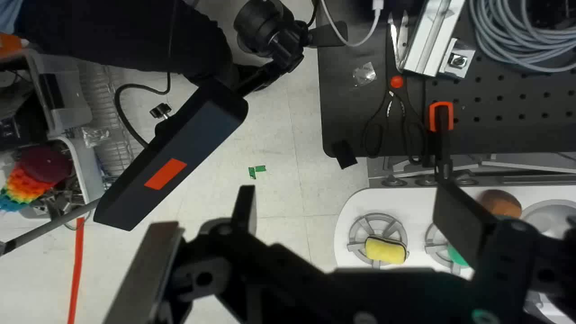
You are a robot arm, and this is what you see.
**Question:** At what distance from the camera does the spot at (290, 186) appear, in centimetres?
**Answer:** 136.0

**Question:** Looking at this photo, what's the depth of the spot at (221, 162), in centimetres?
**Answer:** 140.7

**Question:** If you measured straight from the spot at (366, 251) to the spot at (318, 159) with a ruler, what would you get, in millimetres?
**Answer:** 581

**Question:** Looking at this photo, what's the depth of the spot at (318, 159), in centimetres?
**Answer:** 130.4

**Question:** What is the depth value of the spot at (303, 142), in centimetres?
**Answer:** 129.9

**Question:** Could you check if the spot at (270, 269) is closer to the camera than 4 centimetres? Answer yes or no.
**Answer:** No

